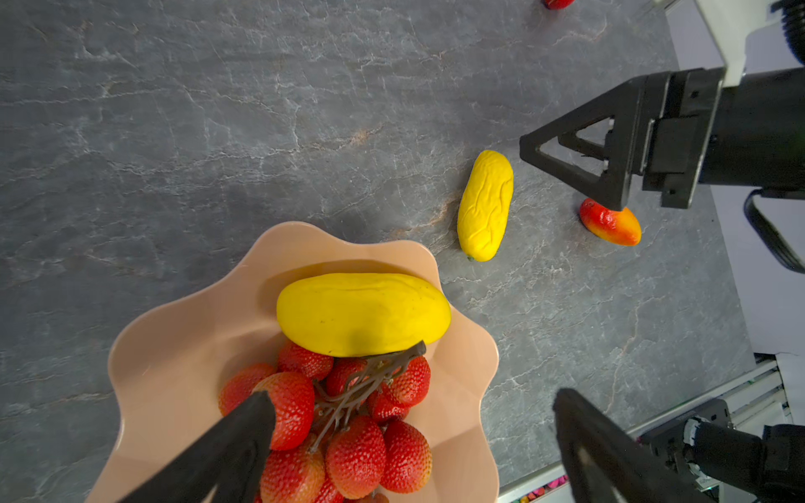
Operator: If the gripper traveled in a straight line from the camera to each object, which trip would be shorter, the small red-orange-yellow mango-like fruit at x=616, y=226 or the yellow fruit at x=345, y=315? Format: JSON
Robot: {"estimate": "the yellow fruit"}
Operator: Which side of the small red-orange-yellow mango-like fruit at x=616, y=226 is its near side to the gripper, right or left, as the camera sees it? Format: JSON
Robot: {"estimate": "left"}
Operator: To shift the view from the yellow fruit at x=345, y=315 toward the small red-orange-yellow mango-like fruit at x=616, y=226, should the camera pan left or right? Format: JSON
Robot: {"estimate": "right"}
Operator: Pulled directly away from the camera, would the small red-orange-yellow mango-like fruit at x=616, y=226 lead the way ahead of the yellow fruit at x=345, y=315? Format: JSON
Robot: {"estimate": "yes"}
